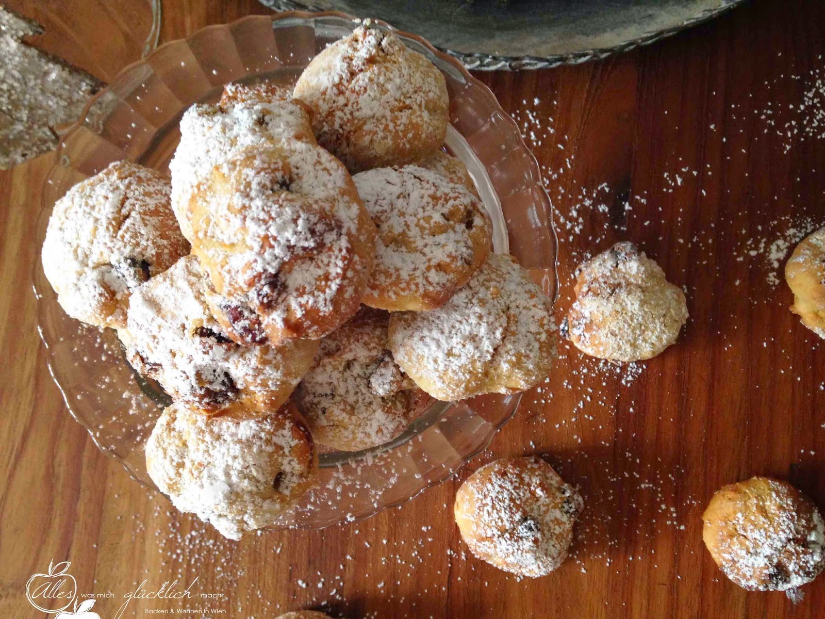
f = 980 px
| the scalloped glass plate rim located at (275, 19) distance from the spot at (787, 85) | 23.9 centimetres |
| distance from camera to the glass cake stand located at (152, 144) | 41.2 centimetres |
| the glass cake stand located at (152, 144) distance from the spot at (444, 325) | 15.6 centimetres |
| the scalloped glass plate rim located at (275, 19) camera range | 40.3 centimetres |
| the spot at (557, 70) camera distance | 45.3 centimetres |
